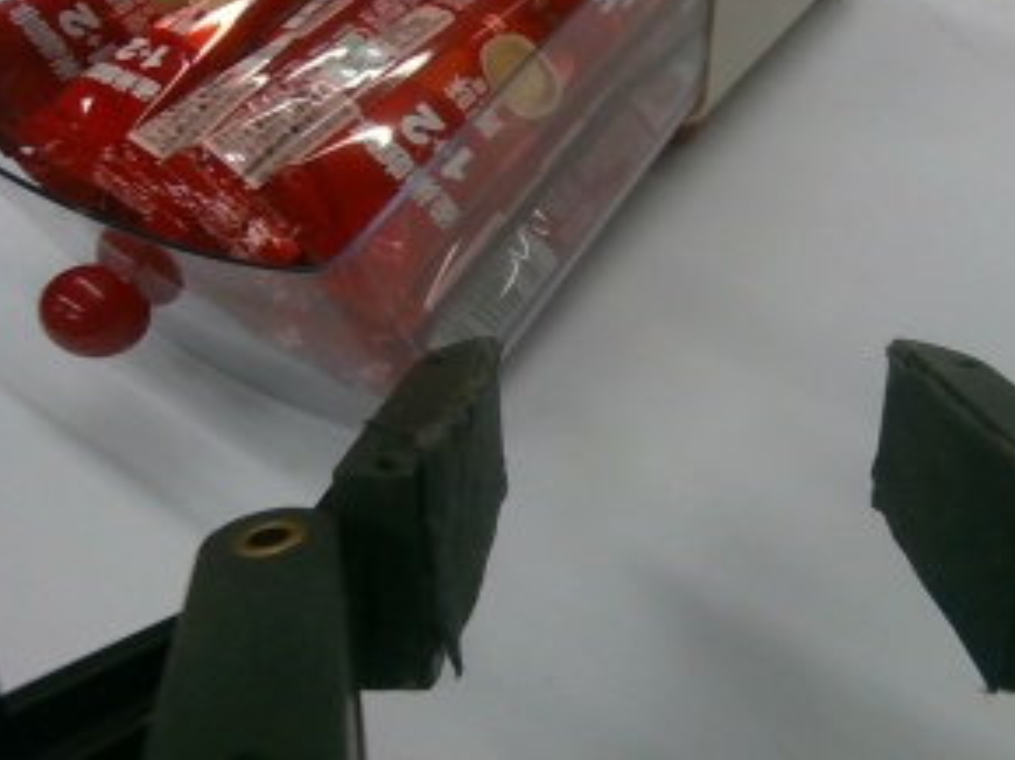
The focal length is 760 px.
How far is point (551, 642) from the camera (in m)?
0.134
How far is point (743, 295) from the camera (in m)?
0.189
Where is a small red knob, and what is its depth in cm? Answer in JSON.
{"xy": [96, 306], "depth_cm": 13.7}
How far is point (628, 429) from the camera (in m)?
0.163
